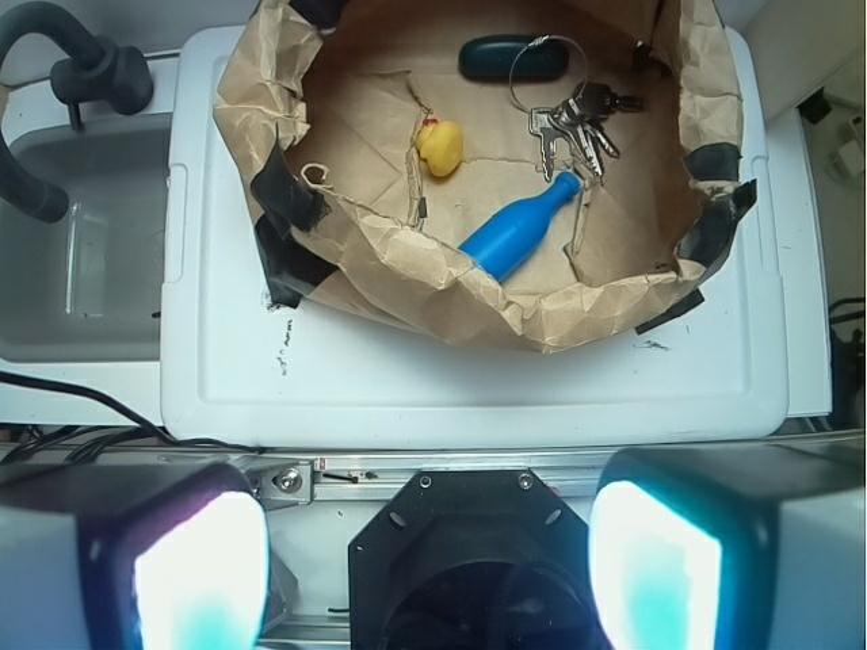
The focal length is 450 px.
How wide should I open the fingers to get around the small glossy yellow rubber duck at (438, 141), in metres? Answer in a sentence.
Side to side, the width of the small glossy yellow rubber duck at (438, 141) is about 0.029m.

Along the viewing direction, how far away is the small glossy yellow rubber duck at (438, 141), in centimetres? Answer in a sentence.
The depth of the small glossy yellow rubber duck at (438, 141) is 27.6cm.

